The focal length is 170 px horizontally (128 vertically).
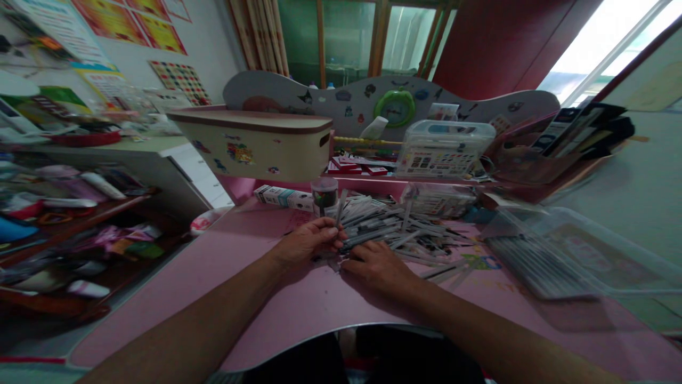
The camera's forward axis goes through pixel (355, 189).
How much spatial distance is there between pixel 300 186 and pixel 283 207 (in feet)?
0.33

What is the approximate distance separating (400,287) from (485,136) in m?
0.38

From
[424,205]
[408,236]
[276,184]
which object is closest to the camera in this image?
[408,236]

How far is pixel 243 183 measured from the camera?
46.5 cm

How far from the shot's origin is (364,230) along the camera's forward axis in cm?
36.4

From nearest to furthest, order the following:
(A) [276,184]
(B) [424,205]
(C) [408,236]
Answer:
(C) [408,236] → (B) [424,205] → (A) [276,184]

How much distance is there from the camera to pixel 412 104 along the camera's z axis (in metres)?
0.35

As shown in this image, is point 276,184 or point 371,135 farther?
point 276,184

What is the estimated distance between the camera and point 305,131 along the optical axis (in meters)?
0.26

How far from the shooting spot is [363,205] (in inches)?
16.21

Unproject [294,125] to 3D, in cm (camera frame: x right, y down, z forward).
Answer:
(-9.7, -13.5, 26.2)

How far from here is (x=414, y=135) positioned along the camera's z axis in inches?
11.96

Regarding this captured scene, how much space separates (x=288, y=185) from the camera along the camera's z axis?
514mm

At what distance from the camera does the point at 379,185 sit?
1.825 feet

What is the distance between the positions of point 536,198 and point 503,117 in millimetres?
283

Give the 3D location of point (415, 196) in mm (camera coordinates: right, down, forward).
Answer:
(151, 24, 416)

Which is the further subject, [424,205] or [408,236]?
[424,205]

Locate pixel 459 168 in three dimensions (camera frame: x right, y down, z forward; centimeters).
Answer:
(22.6, -5.9, 35.8)

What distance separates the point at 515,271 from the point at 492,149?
34.8cm

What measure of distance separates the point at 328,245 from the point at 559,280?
42.0 cm

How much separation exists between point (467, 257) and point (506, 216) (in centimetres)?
14.0

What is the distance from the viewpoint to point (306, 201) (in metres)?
0.43
